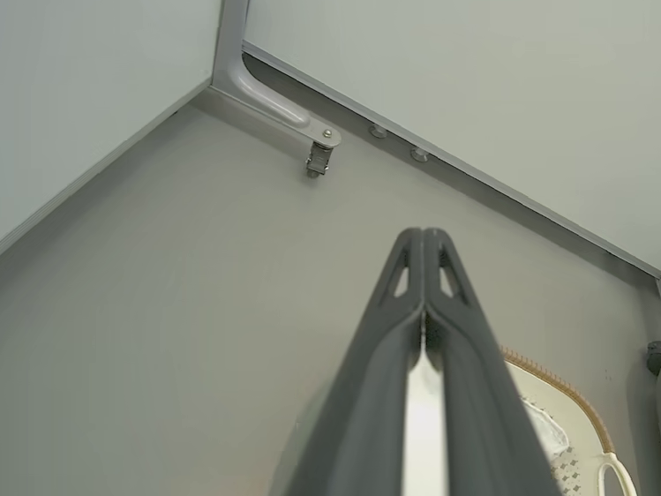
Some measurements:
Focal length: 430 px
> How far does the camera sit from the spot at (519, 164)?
Depth: 75.3 centimeters.
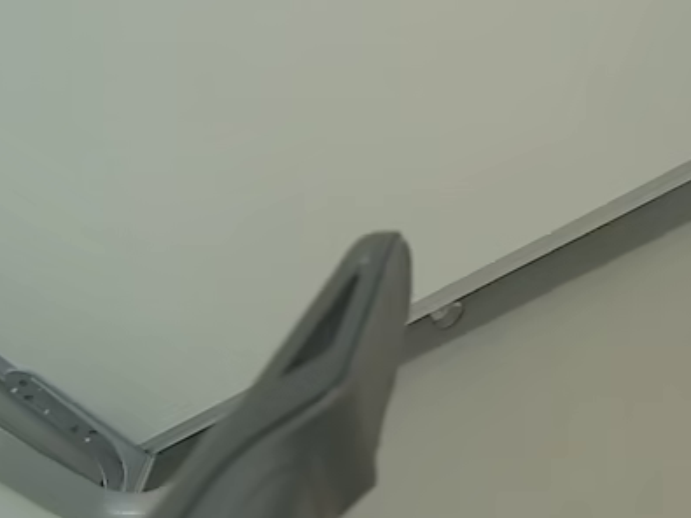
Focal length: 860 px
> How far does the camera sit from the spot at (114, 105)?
Depth: 83.1 centimeters.
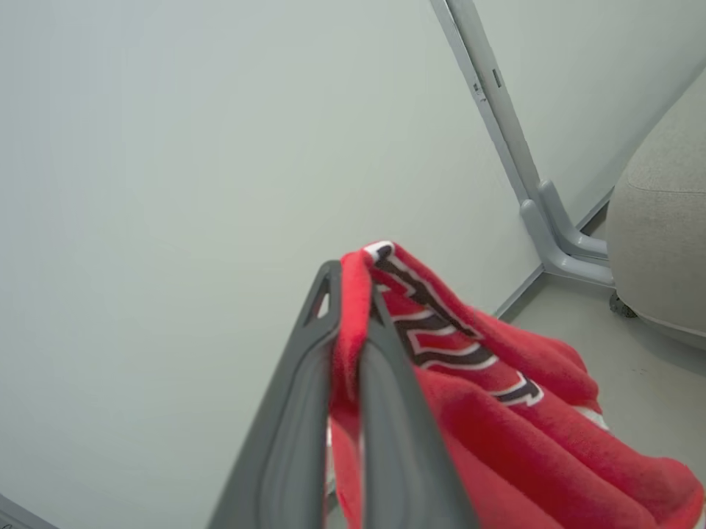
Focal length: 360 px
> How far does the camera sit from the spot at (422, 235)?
Depth: 70.3 centimeters.
